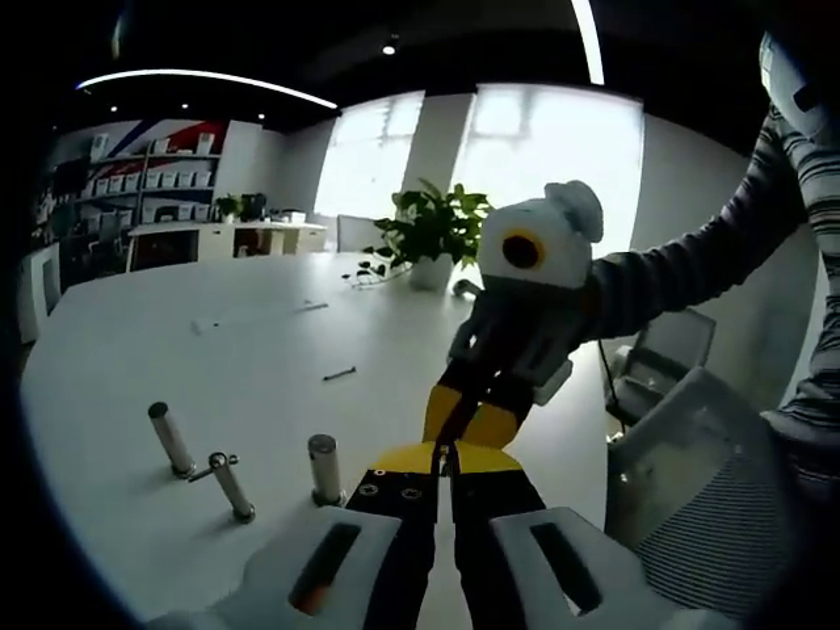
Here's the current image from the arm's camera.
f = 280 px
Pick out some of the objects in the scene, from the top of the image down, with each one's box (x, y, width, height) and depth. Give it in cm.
- white window blind: [453, 85, 190, 171]; 221.1 cm
- white window blind: [315, 92, 109, 126]; 314.7 cm
- green potted plant: [357, 178, 135, 112]; 82.1 cm
- green potted plant: [215, 194, 28, 30]; 214.8 cm
- gray mesh office chair: [337, 215, 48, 37]; 166.4 cm
- white cabinet: [197, 224, 38, 37]; 187.7 cm
- white cabinet: [294, 228, 33, 27]; 288.9 cm
- gray mesh office chair: [606, 308, 109, 119]; 120.1 cm
- metal cylindrical pin: [307, 434, 38, 73]; 14.8 cm
- metal cylindrical pin: [209, 452, 46, 70]; 10.8 cm

